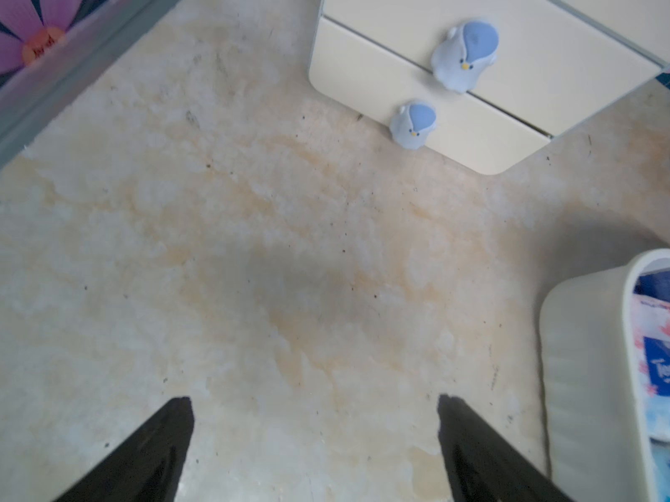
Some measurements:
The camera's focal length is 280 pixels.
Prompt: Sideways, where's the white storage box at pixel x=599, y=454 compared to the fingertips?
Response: Right: 16 cm.

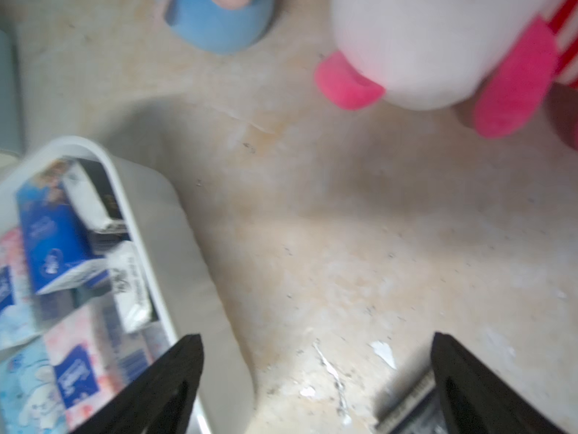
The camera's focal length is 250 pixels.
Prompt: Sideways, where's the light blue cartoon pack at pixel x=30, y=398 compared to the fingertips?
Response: Left: 18 cm.

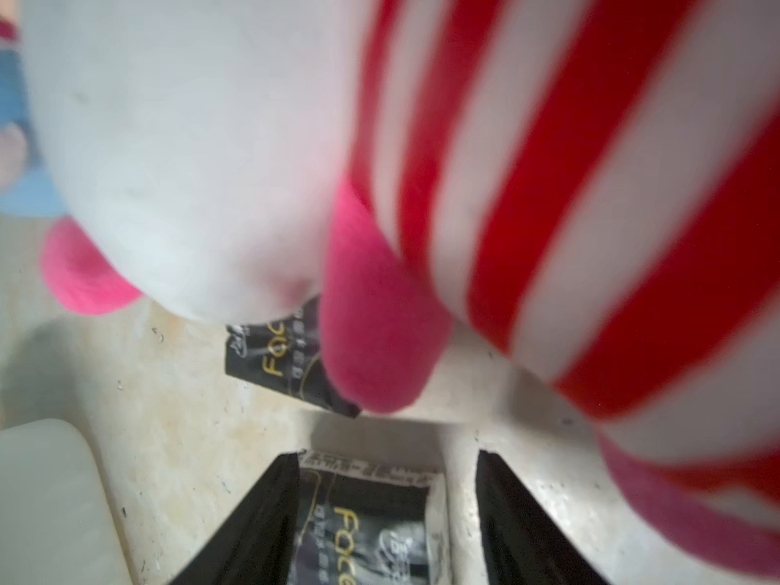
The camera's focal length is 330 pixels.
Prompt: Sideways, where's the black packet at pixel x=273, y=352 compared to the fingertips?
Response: Left: 4 cm.

